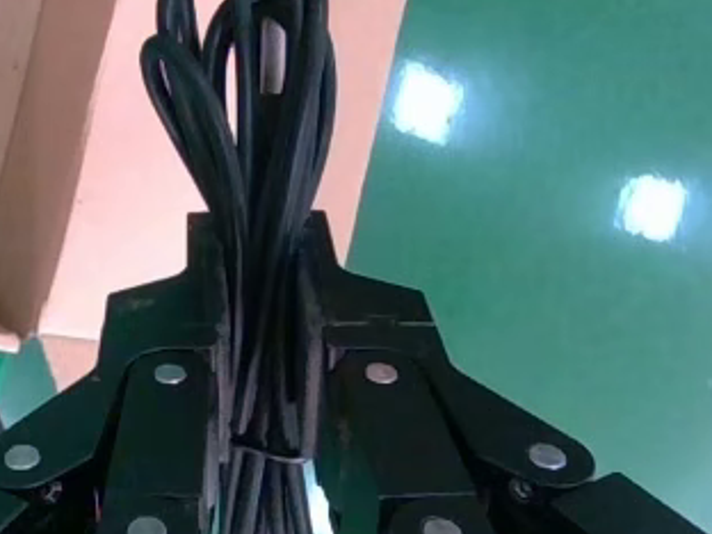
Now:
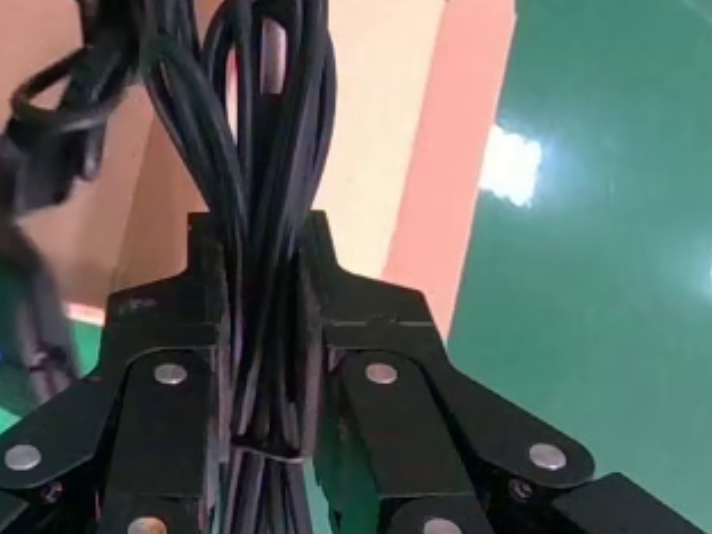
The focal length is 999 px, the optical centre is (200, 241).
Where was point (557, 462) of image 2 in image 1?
on the gripper
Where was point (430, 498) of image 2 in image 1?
on the gripper
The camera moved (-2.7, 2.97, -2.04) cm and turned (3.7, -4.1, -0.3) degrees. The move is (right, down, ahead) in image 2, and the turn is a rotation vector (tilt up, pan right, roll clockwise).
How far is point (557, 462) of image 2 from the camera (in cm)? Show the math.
Match in image 1: it moves with the camera, so can't triangulate
Depth ≈ 10.1 cm
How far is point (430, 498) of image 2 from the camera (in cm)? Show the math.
Match in image 1: it moves with the camera, so can't triangulate
Depth ≈ 9.4 cm
